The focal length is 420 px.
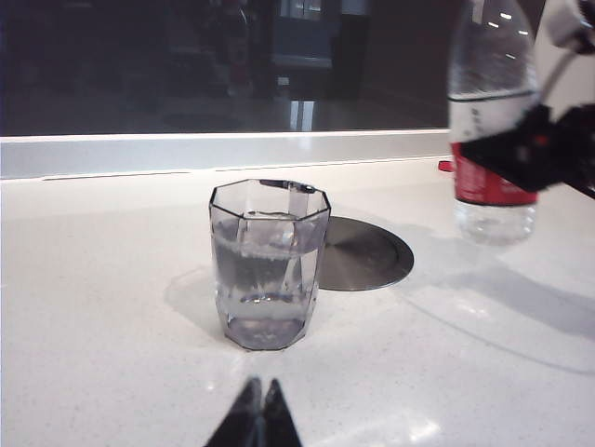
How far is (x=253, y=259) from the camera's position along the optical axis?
0.848 feet

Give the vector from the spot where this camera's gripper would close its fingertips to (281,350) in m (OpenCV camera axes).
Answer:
(-0.008, 0.050, 0.199)

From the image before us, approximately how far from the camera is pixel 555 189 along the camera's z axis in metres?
0.71

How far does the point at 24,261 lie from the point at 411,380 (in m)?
0.34

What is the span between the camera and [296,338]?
0.30 meters

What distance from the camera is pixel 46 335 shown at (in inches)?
11.45

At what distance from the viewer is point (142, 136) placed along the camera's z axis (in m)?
0.61

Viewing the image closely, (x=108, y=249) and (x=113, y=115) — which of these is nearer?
(x=108, y=249)

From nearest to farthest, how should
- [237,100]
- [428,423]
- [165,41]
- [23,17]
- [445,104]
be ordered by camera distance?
1. [428,423]
2. [23,17]
3. [165,41]
4. [237,100]
5. [445,104]

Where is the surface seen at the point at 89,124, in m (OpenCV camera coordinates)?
(-0.300, -0.139, 0.589)

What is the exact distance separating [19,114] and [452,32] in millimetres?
705

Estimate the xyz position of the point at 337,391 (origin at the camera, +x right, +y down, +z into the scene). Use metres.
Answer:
(0.020, 0.104, 0.263)

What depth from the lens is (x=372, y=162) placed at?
79.0cm

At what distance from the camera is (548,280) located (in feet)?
1.37

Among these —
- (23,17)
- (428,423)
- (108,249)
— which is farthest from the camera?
(23,17)

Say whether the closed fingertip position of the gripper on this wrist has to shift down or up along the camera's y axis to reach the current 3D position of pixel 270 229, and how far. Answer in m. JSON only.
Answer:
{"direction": "up", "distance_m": 0.035}

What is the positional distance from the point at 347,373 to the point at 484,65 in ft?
0.80

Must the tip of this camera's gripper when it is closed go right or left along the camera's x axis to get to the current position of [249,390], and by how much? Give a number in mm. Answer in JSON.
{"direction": "left", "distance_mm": 25}

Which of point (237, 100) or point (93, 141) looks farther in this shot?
point (237, 100)

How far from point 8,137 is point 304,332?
0.50 metres

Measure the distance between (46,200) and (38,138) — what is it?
0.370 feet

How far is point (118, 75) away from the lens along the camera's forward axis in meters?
0.58

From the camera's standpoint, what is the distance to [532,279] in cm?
41.6

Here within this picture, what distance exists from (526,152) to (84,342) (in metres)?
0.34

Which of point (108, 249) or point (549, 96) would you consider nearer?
point (108, 249)

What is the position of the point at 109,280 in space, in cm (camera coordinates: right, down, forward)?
(-16.6, 4.7, 35.8)

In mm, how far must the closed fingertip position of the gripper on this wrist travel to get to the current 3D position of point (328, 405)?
174
